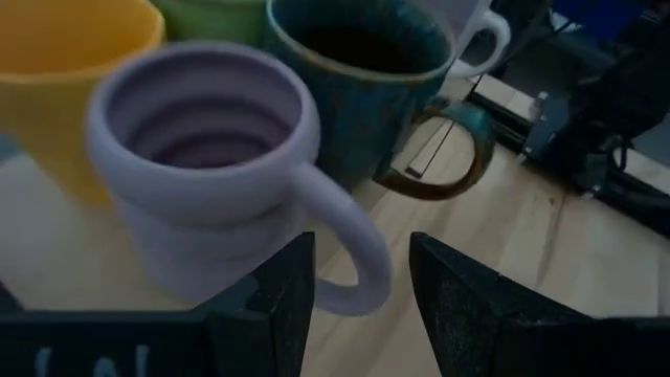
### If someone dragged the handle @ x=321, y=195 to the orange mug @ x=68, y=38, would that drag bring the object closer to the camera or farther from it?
farther

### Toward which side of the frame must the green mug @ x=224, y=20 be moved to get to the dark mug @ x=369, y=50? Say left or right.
right

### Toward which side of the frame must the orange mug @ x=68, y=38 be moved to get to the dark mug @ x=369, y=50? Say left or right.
right

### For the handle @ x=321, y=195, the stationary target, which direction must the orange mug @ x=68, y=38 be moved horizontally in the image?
right

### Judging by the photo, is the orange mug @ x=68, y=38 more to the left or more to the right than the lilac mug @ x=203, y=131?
left

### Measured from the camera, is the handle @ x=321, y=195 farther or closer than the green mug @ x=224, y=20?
closer

